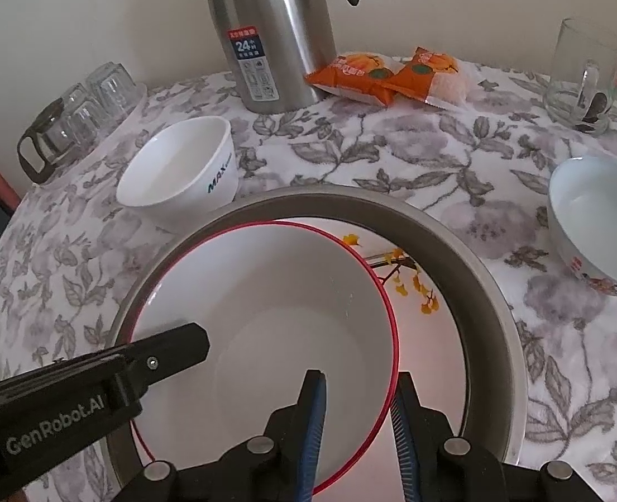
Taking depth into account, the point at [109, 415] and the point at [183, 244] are 14.7 cm apart.
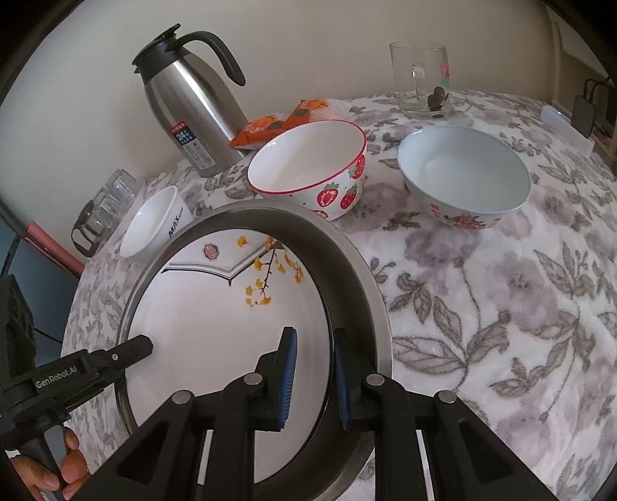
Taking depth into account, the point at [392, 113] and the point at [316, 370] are 35.7 cm apart.
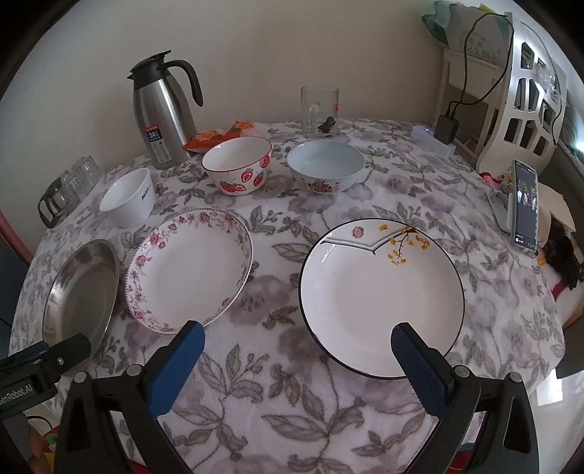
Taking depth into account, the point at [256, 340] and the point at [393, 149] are 44.6 cm apart.
